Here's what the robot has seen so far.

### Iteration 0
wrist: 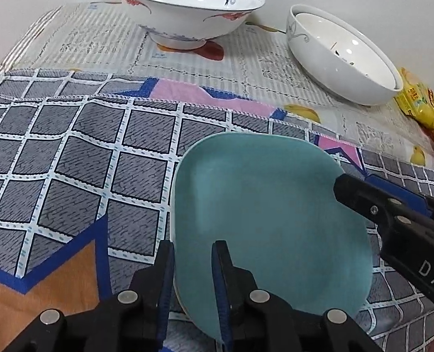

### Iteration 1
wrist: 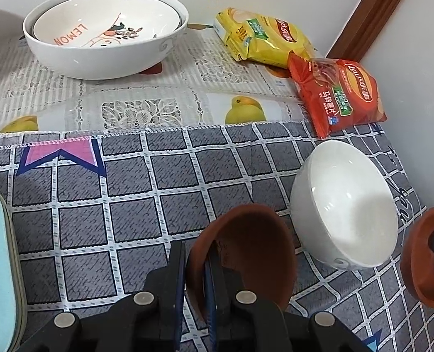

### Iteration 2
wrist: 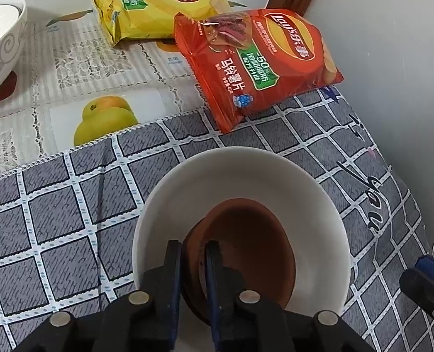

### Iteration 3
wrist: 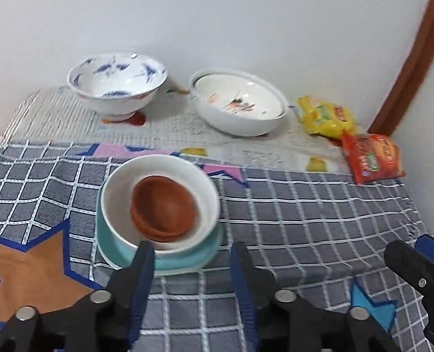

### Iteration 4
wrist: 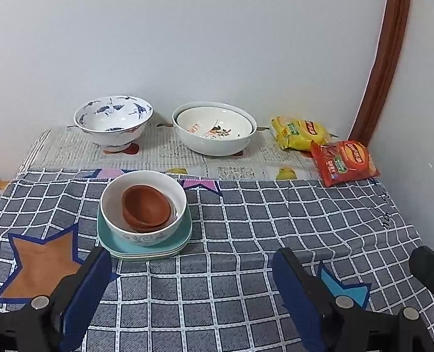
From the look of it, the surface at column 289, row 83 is 67.8 centimetres from the camera.
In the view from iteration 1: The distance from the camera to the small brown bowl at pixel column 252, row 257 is 14.2 centimetres.
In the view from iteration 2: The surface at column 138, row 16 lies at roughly 21.6 centimetres from the camera.
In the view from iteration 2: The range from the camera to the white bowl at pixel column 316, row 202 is 15.1 centimetres.
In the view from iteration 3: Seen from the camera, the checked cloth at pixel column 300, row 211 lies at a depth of 39.1 centimetres.
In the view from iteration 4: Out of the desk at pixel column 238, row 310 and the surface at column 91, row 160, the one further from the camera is the surface at column 91, row 160.
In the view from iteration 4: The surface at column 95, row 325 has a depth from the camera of 25.5 centimetres.
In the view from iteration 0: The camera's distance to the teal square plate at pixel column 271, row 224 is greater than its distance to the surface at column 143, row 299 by 10.5 centimetres.
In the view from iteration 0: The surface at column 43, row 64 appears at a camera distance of 21.8 centimetres.
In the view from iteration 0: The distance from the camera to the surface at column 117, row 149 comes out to 18.4 centimetres.
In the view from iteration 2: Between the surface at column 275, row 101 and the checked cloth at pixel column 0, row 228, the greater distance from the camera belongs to the surface at column 275, row 101.
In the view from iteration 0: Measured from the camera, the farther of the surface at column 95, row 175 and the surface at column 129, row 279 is the surface at column 95, row 175.
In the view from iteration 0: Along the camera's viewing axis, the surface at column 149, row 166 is 18.7 centimetres out.
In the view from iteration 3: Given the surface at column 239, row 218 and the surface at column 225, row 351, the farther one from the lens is the surface at column 239, row 218.
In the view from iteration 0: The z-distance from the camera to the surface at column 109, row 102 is 19.8 centimetres.
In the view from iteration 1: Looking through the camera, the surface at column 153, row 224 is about 19.2 centimetres away.
